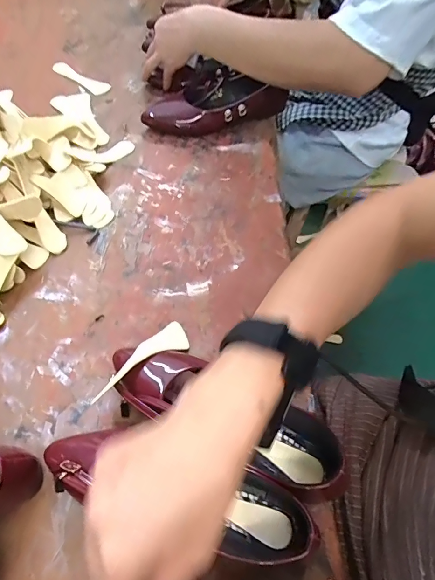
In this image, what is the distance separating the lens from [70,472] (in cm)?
29.2

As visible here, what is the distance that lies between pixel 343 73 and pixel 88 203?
1.237 feet

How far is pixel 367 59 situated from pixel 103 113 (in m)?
0.416

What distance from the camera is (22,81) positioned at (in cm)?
76.4

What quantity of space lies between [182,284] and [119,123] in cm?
35.4

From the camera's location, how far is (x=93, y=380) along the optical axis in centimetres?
39.3

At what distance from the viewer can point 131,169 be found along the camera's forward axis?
595mm

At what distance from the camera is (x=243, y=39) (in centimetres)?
56.2

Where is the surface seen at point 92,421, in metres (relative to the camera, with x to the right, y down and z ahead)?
(-0.137, 0.142, 0.366)

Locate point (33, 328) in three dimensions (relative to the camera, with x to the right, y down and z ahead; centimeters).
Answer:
(-22.9, 5.0, 42.4)

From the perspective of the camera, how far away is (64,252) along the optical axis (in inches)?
19.40

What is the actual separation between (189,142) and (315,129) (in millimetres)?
266

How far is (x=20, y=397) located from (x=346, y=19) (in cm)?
59.6

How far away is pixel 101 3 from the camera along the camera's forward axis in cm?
90.4

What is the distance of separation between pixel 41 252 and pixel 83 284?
0.079 m

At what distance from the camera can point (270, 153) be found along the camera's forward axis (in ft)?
2.089

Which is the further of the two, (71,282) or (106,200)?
(106,200)

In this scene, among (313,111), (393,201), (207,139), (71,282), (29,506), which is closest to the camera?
(393,201)

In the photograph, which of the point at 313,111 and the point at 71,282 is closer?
the point at 71,282

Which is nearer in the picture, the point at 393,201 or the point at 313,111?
the point at 393,201

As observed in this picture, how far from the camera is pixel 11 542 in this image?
0.299m

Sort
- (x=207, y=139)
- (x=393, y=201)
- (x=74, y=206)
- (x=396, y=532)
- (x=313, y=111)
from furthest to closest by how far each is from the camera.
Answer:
(x=313, y=111) > (x=207, y=139) > (x=74, y=206) > (x=396, y=532) > (x=393, y=201)

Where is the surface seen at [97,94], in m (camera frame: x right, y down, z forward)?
(-0.233, -0.358, 0.705)
